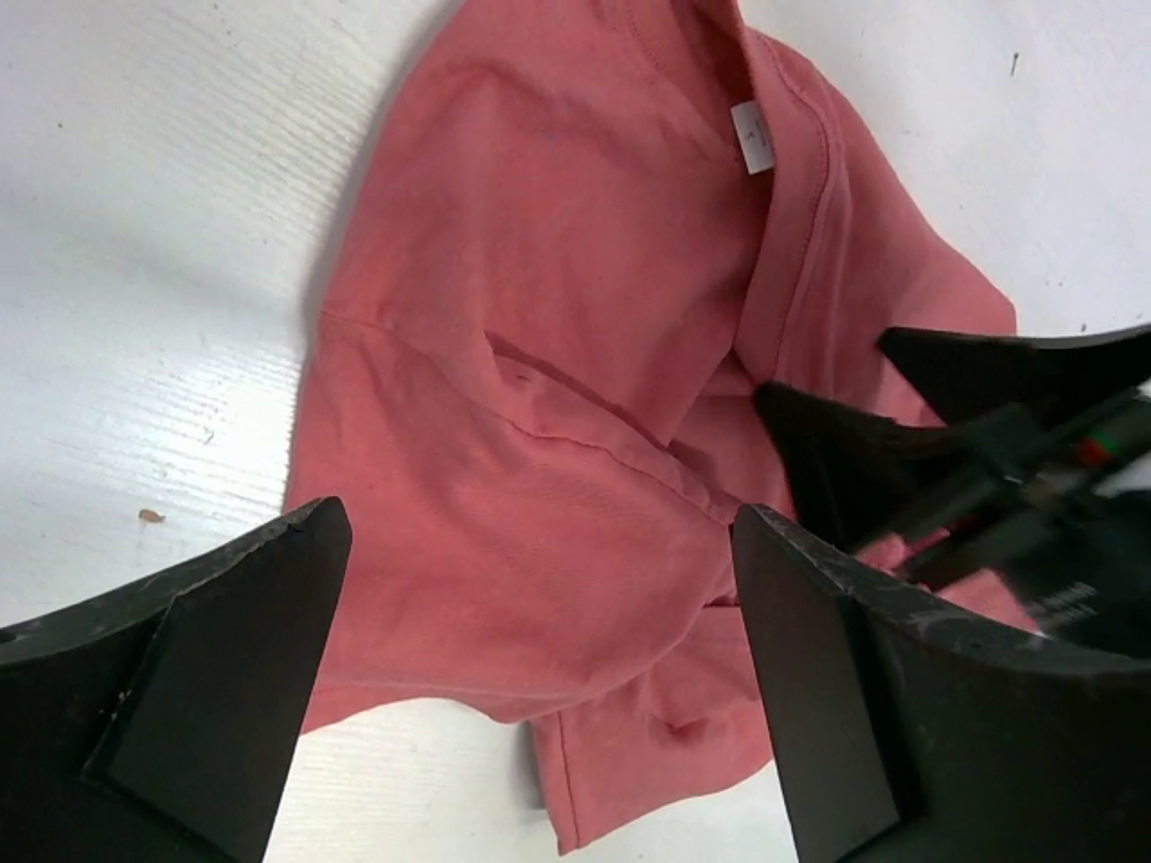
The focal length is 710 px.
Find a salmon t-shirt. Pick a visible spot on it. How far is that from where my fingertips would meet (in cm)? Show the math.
Where the fingertips would meet: pixel (536, 518), depth ≈ 14.9 cm
Salmon t-shirt: pixel (572, 279), depth ≈ 25.2 cm
Forward = object depth − fingertip depth = 25.2 − 14.9 = 10.3 cm
Right of the fingertips ≈ 0.9 cm
Down from the fingertips ≈ -7.3 cm
Distance = √(forward² + right² + down²) = √(10.3² + 0.9² + (-7.3)²) = 12.7 cm
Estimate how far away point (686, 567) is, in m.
0.27
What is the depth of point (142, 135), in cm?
17.6
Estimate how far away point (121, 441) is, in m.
0.20
